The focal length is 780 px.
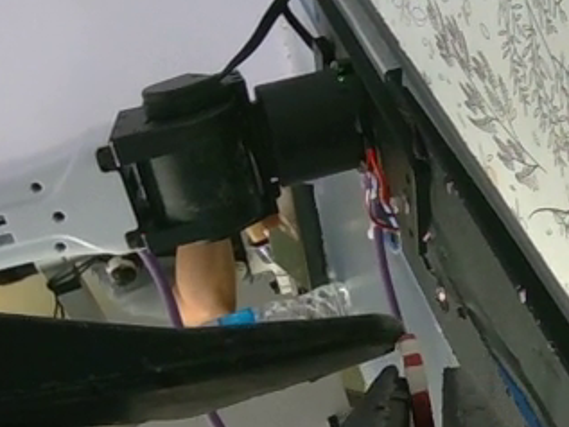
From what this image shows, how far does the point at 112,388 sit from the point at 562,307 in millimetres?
183

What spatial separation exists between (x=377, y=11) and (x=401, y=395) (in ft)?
1.153

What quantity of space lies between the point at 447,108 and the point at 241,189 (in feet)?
0.481

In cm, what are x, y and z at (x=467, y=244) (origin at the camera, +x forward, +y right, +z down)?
(36.1, 8.7, 1.5)

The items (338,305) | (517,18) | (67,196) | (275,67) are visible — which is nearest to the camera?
(517,18)

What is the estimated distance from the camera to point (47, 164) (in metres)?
0.436

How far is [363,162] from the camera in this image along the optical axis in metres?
0.477

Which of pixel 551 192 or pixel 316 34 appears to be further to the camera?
pixel 316 34

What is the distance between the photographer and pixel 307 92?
461 mm

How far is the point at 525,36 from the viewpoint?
24.4cm

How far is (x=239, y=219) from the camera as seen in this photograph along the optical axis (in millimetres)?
452

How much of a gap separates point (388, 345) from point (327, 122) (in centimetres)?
32.0

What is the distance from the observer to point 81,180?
0.437 metres

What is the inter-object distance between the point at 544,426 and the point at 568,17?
18.2cm

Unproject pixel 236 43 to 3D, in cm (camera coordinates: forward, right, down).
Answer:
(79.1, -4.2, -16.3)

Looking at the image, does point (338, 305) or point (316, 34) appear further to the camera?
point (338, 305)

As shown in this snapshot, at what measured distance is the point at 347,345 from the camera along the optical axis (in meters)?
0.145

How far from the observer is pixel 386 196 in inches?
18.74

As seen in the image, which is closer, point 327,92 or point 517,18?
point 517,18

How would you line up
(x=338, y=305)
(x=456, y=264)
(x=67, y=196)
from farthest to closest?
(x=338, y=305)
(x=67, y=196)
(x=456, y=264)

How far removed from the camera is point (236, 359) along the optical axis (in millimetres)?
143

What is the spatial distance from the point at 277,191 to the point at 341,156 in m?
0.043

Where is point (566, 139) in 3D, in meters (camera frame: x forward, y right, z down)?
(0.232, 0.087, -0.024)
